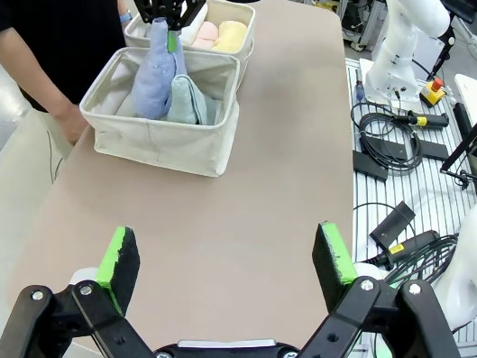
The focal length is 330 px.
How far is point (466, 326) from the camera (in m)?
0.552
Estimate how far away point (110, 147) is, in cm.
63.5
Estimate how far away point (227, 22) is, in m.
0.831
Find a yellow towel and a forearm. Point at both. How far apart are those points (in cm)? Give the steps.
Yellow towel: pixel (232, 31), depth ≈ 79.4 cm
Forearm: pixel (5, 44), depth ≈ 54.9 cm
Difference across the image ≈ 47.9 cm
Depth difference = 79.4 - 54.9 = 24.5 cm
Distance = √(difference across the image² + depth difference²) = √(47.9² + 24.5²) = 53.8 cm
